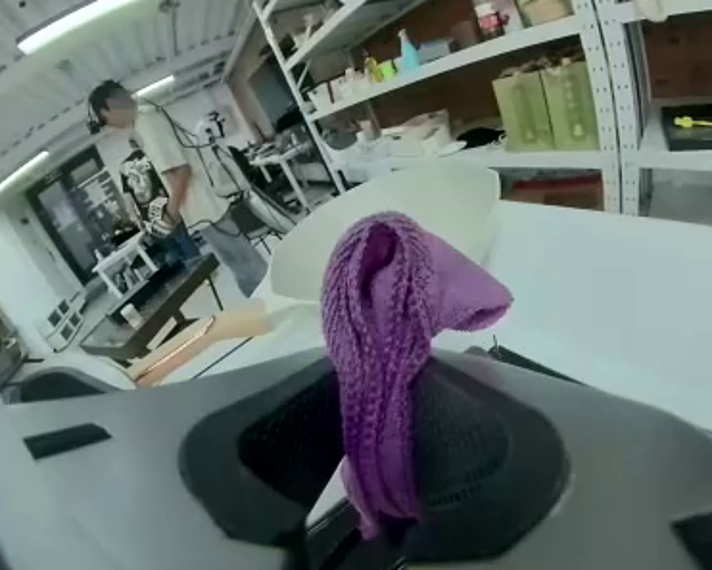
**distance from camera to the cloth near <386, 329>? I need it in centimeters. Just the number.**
9.1

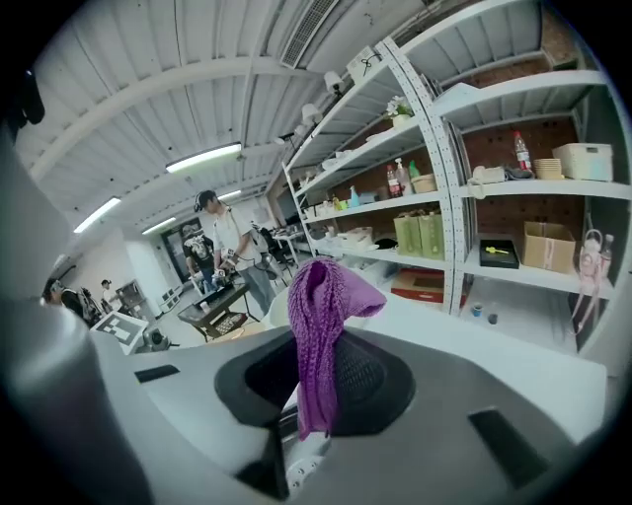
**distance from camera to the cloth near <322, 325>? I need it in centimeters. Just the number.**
8.2

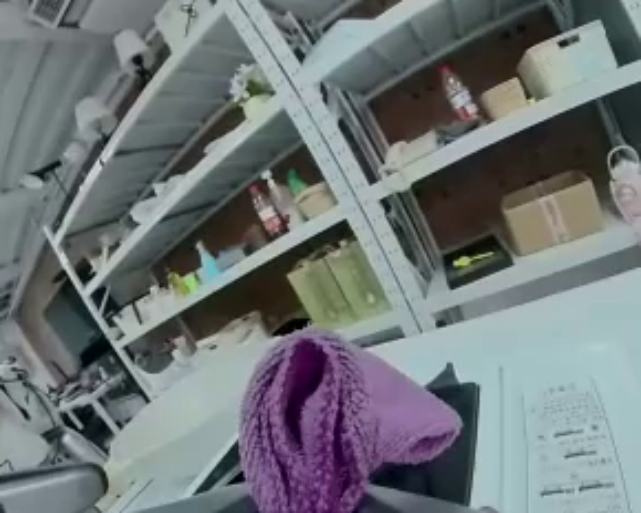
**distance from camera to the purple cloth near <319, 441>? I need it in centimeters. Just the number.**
7.9

